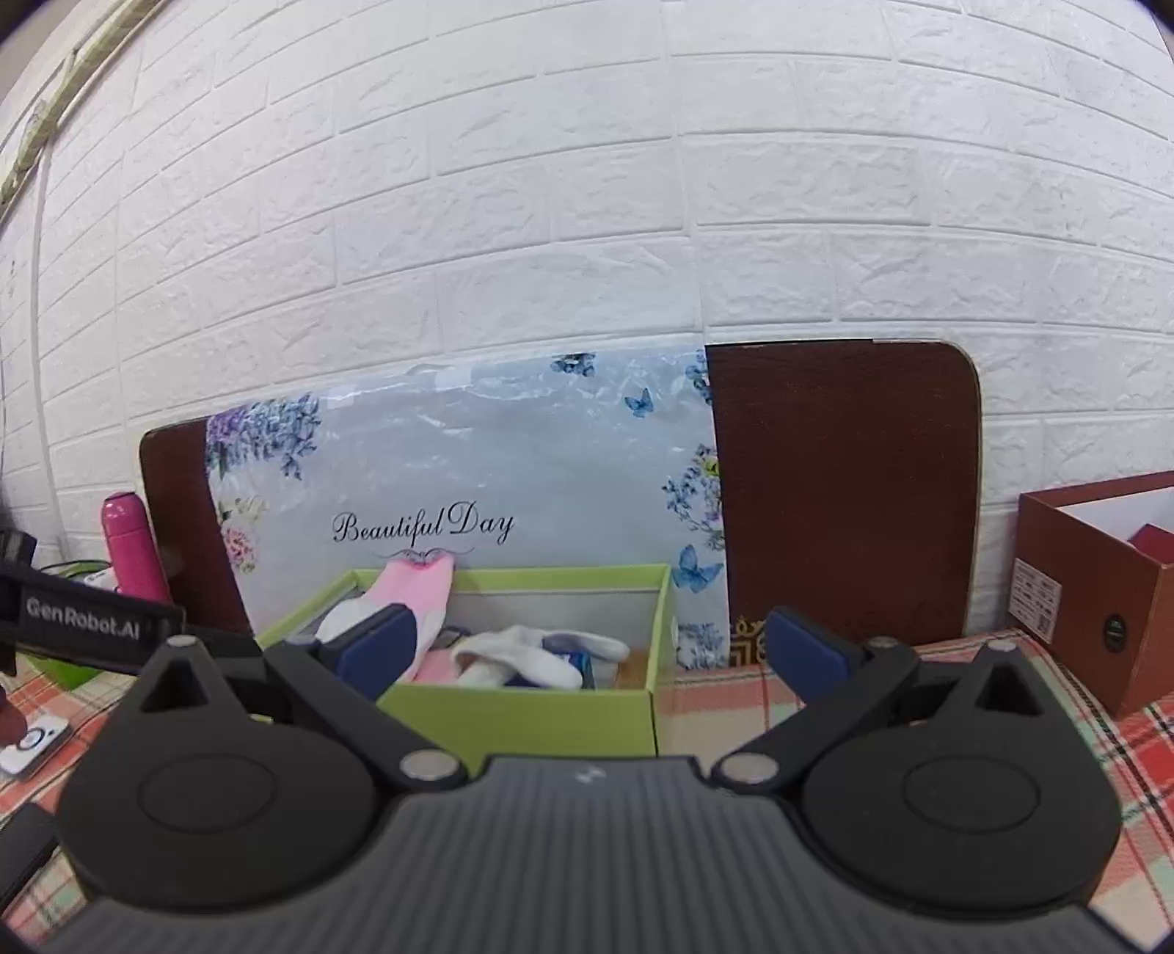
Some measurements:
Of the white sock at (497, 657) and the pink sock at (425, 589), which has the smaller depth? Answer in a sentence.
That's the white sock.
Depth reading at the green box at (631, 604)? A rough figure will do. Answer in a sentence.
I'd say 16 in.
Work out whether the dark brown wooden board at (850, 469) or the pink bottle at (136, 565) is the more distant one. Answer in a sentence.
The pink bottle is the more distant one.
